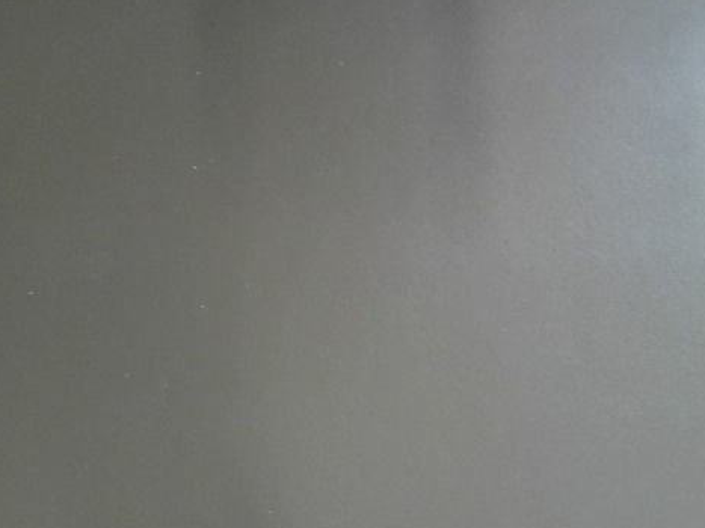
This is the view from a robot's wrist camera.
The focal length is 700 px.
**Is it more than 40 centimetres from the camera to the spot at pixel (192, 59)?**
no

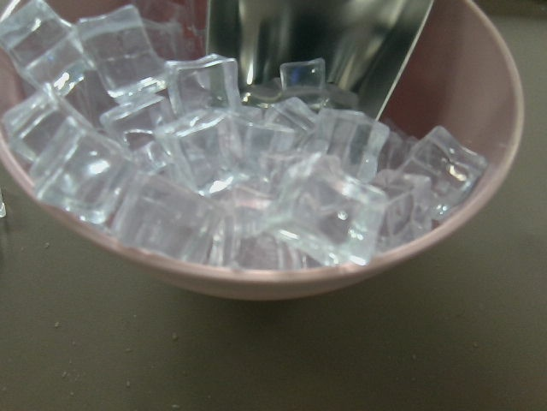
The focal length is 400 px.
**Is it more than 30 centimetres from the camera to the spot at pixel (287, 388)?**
no

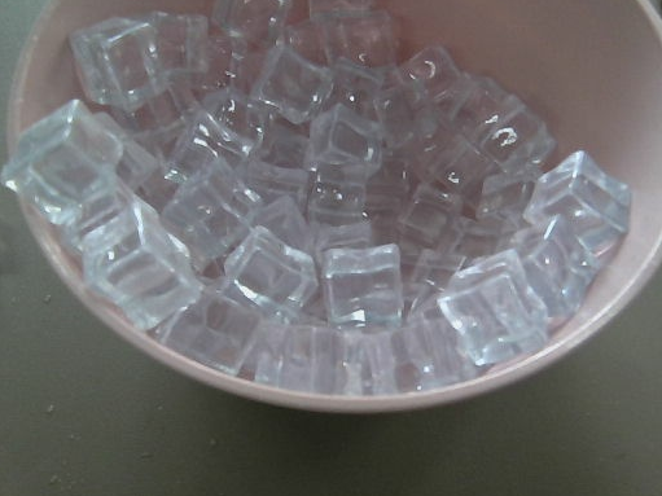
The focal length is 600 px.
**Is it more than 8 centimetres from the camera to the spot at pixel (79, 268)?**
yes

